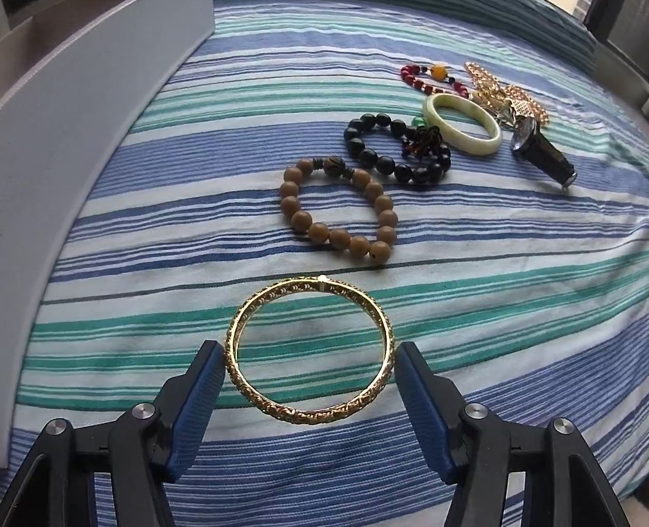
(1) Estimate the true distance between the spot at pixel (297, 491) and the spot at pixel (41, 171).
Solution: roughly 21.6 centimetres
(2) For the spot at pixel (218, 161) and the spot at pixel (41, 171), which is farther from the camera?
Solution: the spot at pixel (218, 161)
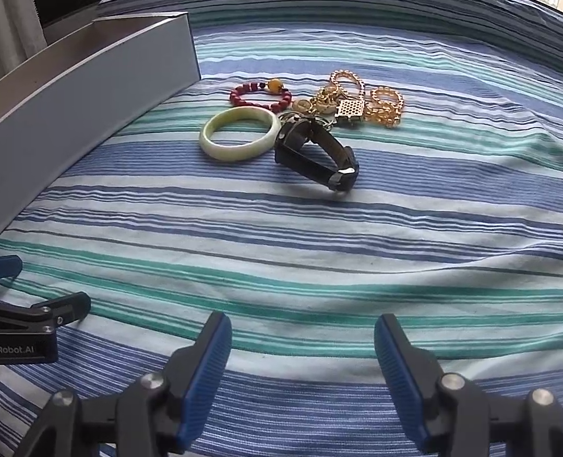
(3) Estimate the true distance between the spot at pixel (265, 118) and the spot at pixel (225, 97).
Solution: roughly 8.3 centimetres
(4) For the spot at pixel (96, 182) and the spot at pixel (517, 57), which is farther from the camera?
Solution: the spot at pixel (517, 57)
